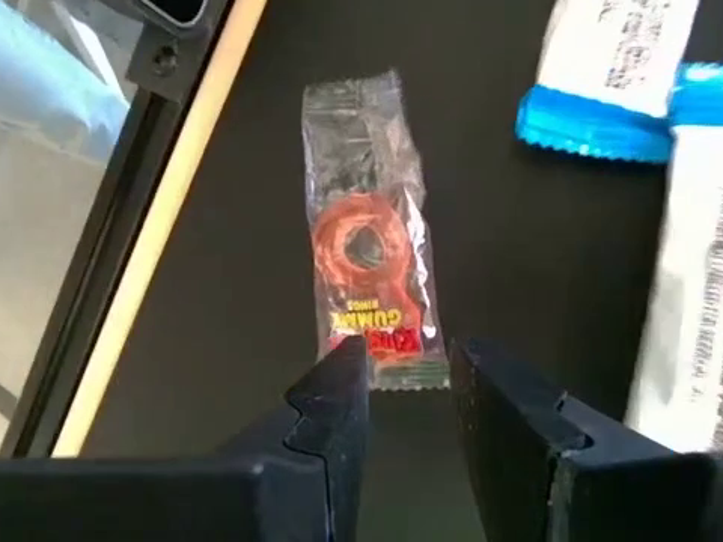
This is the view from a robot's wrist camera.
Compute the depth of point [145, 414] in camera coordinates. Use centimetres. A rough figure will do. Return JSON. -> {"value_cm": 16}
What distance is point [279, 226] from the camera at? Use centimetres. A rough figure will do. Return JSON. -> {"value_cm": 14}
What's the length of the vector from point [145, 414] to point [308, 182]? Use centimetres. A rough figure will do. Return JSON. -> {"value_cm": 9}
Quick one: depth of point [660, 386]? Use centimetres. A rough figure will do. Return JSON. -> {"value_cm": 10}
